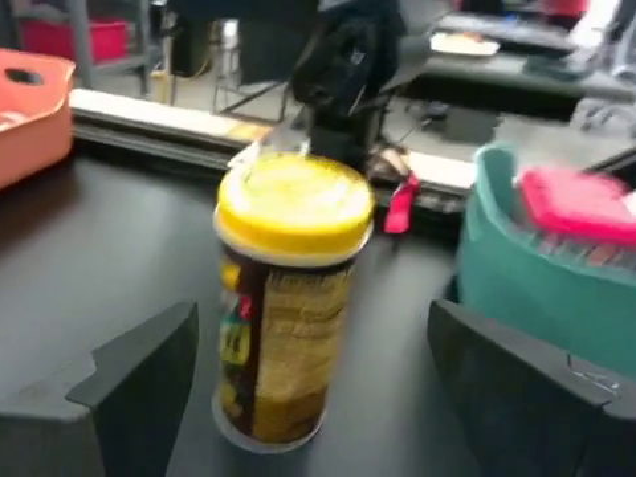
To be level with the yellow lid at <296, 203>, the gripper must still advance 1.0in.
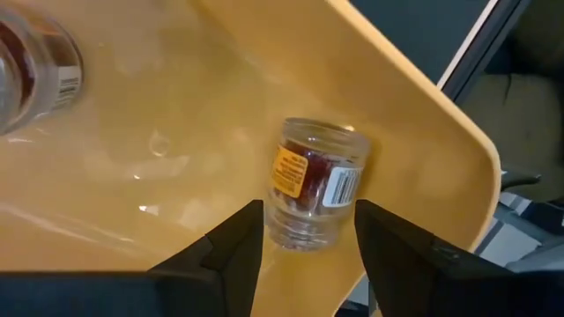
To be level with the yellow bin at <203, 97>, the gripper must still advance 1.5in.
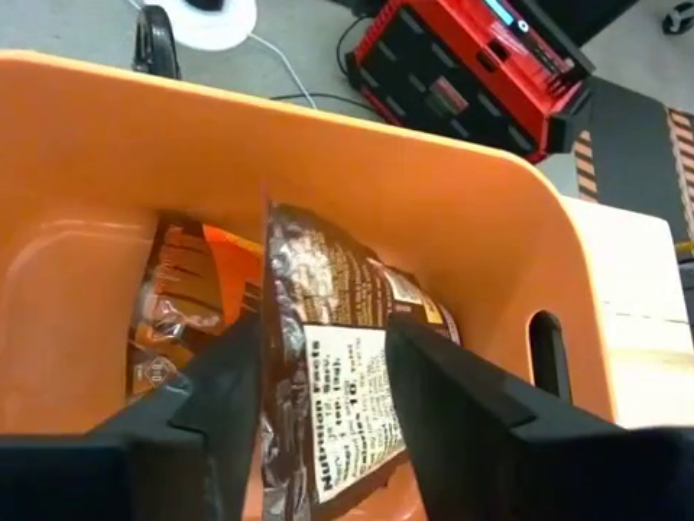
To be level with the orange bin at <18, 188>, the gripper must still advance 2.1in.
